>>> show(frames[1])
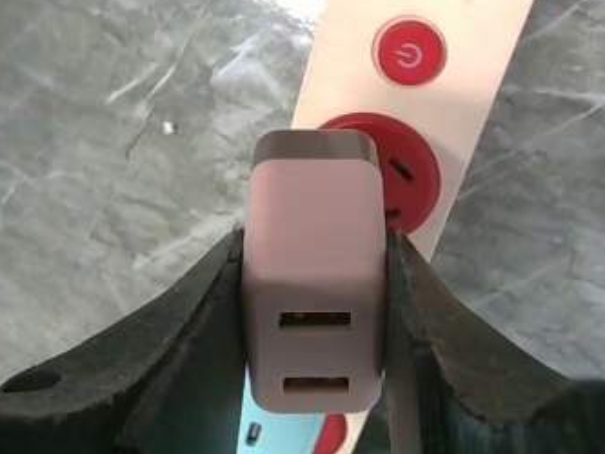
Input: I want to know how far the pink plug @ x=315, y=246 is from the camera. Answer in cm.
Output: 12.5 centimetres or so.
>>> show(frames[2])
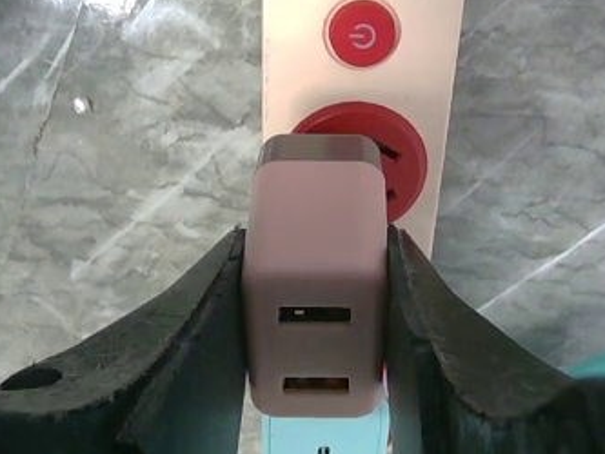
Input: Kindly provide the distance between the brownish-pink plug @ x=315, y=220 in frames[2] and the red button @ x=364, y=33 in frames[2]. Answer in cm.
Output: About 5.1 centimetres apart.
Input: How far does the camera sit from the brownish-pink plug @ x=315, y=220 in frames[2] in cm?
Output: Roughly 13.0 centimetres.
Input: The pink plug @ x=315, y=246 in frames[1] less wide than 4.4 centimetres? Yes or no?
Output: Yes
